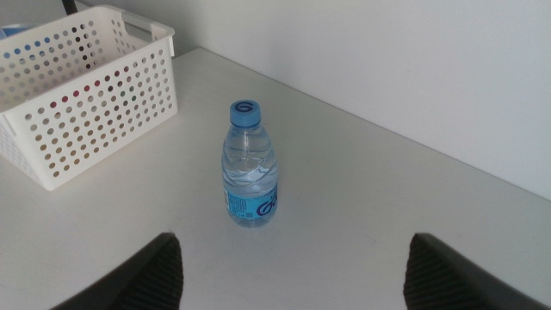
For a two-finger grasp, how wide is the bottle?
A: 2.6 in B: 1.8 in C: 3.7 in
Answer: A
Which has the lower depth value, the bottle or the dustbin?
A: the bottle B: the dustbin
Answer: A
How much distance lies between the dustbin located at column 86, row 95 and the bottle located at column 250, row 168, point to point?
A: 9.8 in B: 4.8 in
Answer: A
